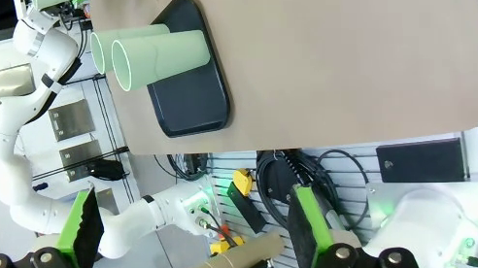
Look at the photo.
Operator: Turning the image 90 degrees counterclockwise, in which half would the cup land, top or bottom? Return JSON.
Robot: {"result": "bottom"}
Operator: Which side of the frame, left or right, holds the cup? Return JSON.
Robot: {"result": "left"}
